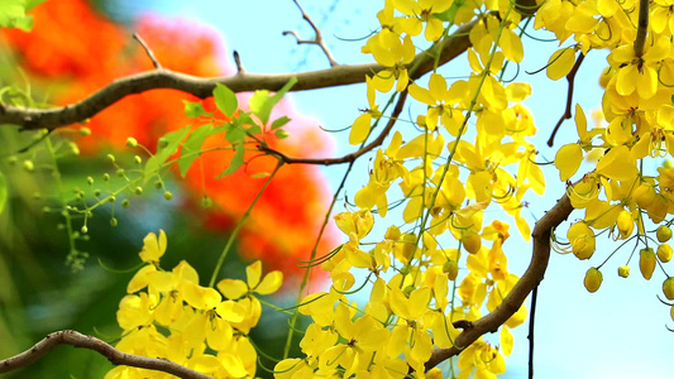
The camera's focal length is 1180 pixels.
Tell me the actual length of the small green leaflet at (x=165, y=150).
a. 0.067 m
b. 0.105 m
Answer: a.
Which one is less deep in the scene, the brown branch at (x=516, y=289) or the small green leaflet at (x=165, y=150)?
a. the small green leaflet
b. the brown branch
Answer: b.
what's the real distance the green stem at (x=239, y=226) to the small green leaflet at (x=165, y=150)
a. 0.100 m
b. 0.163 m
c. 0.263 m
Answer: a.
